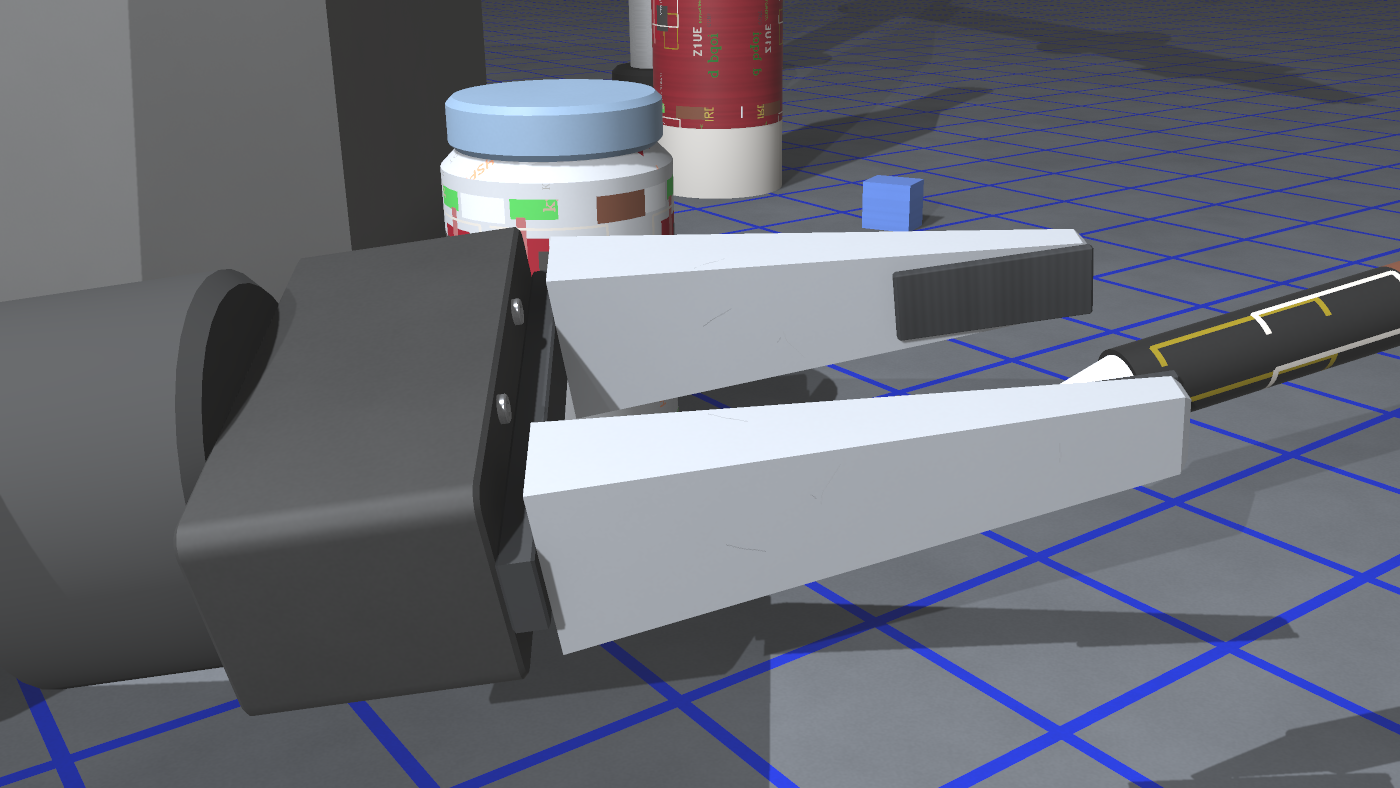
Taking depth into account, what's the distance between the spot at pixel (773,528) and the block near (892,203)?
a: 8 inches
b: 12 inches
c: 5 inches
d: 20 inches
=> d
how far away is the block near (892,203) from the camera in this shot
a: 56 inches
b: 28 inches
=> b
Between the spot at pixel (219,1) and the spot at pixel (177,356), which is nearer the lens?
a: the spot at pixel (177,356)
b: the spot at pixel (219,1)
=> a
